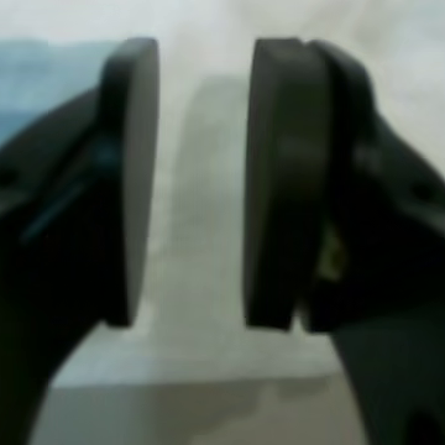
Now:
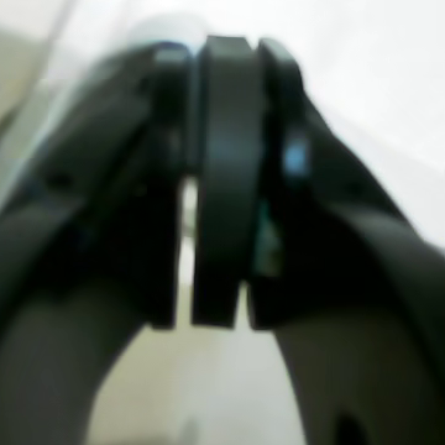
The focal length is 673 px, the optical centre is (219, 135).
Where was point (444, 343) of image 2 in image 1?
on the gripper
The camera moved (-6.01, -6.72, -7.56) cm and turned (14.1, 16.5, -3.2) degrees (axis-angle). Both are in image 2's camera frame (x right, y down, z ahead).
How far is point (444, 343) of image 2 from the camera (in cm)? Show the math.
Match in image 1: it moves with the camera, so can't triangulate
Depth by eye ≈ 6.4 cm
